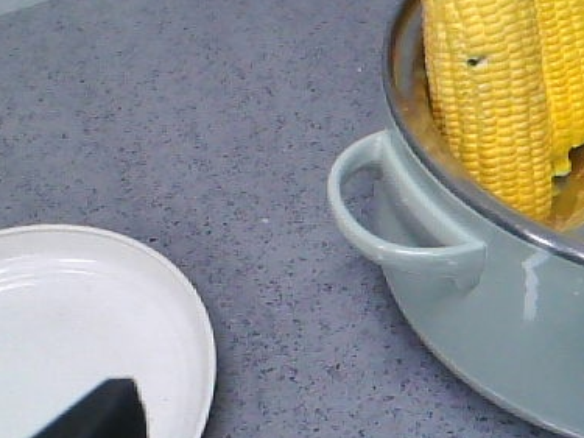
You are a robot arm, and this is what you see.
how much distance between gripper fingers and the cream plate located at (19, 317)
Answer in cm. No need to be exact.
33 centimetres.

